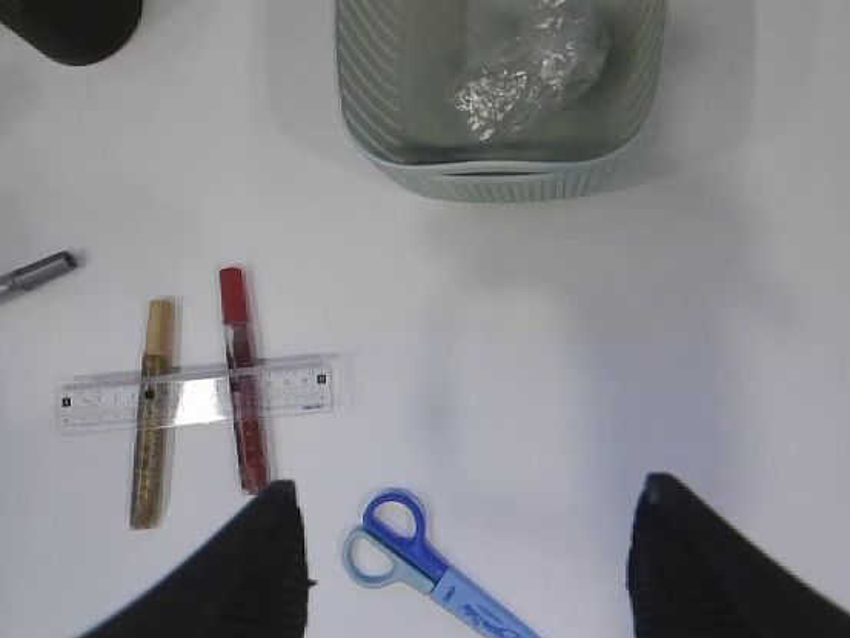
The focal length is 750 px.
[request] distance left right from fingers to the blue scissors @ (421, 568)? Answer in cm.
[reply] Around 1.9 centimeters to the left.
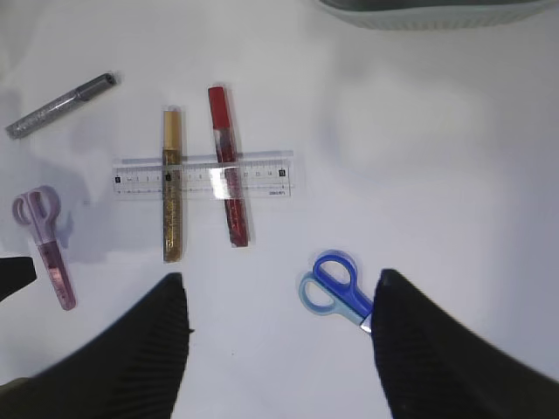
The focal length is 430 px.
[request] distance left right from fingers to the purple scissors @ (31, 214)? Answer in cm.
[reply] Around 23.6 centimeters to the left.
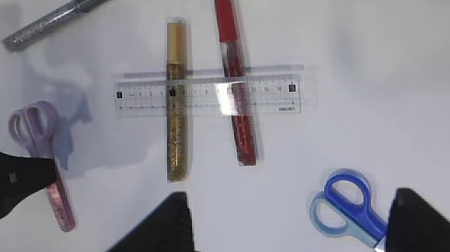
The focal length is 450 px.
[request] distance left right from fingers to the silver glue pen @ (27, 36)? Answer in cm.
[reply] Around 22.5 centimeters to the left.
